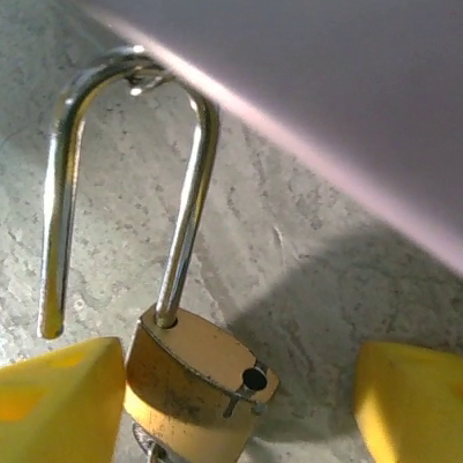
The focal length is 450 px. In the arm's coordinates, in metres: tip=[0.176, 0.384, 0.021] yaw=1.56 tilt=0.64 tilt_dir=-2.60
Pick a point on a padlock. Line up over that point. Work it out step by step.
Padlock: at (200, 390)
Spot straight below the gripper: (249, 357)
Error right in the picture ≈ -0.006 m
Error up in the picture ≈ -0.004 m
Picture right, in the arm's axes = (cos(yaw), sin(yaw)) = (cos(1.56), sin(1.56)) = (0.011, 1.000)
Picture up, in the arm's axes = (-sin(yaw), cos(yaw)) = (-1.000, 0.011)
Move = error right × picture right + error up × picture up = -0.006 × (0.011, 1.000) + (-0.004) × (-1.000, 0.011) = (0.004, -0.006) m
Goal = tip + move = (0.176, 0.384) + (0.004, -0.006) = (0.180, 0.378) m
Distance to move = √(0.004² + (-0.006)²) = 0.007 m
Lined up before moving (within 0.02 m)? 0.007 < 0.02, so yes
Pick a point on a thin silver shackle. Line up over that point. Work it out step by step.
Thin silver shackle: at (128, 64)
Spot straight below the gripper: (249, 357)
Error right in the picture ≈ -0.003 m
Error up in the picture ≈ 0.049 m
Picture right, in the arm's axes = (cos(yaw), sin(yaw)) = (cos(1.56), sin(1.56)) = (0.011, 1.000)
Picture up, in the arm's axes = (-sin(yaw), cos(yaw)) = (-1.000, 0.011)
Move = error right × picture right + error up × picture up = -0.003 × (0.011, 1.000) + 0.049 × (-1.000, 0.011) = (-0.049, -0.002) m
Goal = tip + move = (0.176, 0.384) + (-0.049, -0.002) = (0.127, 0.382) m
Distance to move = √((-0.049)² + (-0.002)²) = 0.049 m
Lined up before moving (within 0.02 m)? 0.049 ≥ 0.02, so no
